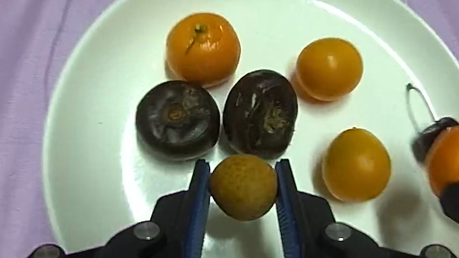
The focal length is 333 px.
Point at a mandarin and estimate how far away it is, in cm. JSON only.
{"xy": [203, 49], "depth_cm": 16.4}
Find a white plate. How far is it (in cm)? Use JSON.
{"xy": [111, 44], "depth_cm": 17.1}
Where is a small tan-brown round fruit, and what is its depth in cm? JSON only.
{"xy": [244, 187], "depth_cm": 10.5}
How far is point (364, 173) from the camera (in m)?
0.147
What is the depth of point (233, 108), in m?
0.154
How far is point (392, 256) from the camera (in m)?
0.072
